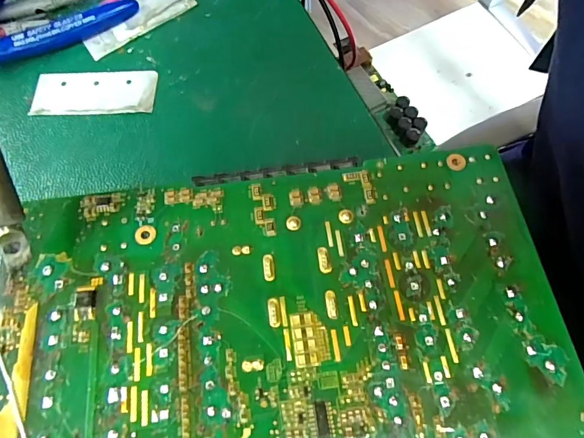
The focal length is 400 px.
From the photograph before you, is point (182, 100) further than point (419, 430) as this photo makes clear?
Yes

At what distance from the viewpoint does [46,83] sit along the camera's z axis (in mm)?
225

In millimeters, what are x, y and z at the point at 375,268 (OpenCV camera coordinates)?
(30, 18, 140)

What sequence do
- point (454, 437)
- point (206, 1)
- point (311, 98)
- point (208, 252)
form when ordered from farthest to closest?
point (206, 1) → point (311, 98) → point (208, 252) → point (454, 437)

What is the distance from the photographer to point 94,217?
0.15 meters

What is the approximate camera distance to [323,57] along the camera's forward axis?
0.22 meters

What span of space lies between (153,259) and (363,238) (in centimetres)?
7.6

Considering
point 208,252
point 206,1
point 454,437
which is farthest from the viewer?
point 206,1

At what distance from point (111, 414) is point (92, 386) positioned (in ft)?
0.04

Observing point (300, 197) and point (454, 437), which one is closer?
point (454, 437)

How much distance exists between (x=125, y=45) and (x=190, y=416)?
0.21m

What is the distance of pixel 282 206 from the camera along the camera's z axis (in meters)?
0.15

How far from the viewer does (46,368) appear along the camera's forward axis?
127mm

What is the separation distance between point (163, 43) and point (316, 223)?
158 mm

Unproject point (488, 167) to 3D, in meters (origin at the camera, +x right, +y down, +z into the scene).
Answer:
(0.077, -0.020, 0.155)

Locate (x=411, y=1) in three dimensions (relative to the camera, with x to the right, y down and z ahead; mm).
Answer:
(387, -708, 1284)

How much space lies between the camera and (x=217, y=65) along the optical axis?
0.732 feet

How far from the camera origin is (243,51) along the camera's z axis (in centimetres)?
22.7

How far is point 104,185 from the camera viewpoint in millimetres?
203

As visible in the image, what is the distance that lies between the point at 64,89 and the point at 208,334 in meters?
0.17

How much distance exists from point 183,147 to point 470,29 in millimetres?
995

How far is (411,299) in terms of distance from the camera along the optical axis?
0.14m

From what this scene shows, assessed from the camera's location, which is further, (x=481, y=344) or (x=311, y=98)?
(x=311, y=98)
